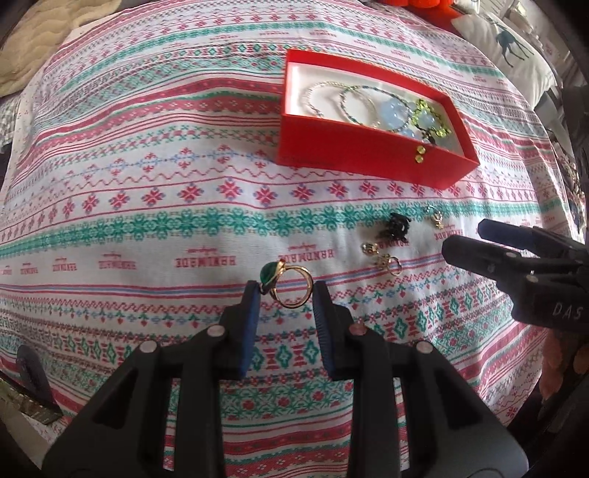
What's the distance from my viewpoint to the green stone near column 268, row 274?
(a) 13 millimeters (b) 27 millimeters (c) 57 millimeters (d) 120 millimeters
(d) 120 millimeters

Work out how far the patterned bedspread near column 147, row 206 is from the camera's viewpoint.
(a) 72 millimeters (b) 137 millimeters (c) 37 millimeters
(b) 137 millimeters

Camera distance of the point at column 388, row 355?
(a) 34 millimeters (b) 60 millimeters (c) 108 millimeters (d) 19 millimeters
(b) 60 millimeters

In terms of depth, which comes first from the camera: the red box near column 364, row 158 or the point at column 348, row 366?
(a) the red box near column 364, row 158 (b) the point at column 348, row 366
(b) the point at column 348, row 366

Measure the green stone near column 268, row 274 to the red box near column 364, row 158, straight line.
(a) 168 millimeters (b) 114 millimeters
(b) 114 millimeters

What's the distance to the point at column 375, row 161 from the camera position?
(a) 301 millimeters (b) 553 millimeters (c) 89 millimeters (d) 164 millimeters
(d) 164 millimeters

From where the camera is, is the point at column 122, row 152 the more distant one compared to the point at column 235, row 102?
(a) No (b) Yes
(a) No

